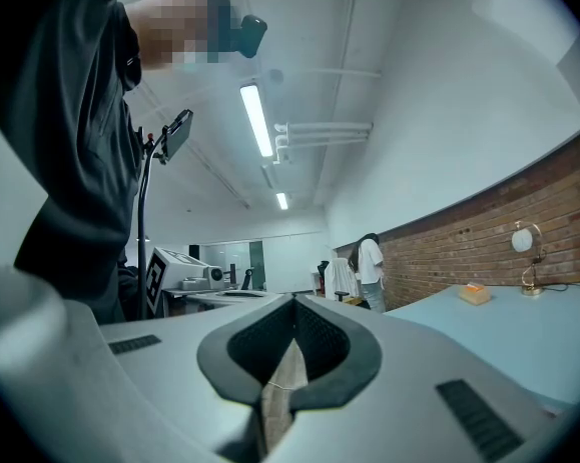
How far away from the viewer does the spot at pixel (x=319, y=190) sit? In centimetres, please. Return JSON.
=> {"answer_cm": 436.6}
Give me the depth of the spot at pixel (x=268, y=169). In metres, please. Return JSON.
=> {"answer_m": 2.594}
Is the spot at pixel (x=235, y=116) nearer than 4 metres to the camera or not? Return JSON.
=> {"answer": true}
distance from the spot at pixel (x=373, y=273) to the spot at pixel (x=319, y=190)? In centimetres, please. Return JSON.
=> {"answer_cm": 334.3}
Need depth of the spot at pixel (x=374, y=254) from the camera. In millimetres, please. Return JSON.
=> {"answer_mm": 1475}
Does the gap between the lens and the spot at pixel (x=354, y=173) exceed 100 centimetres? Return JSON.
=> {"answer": true}
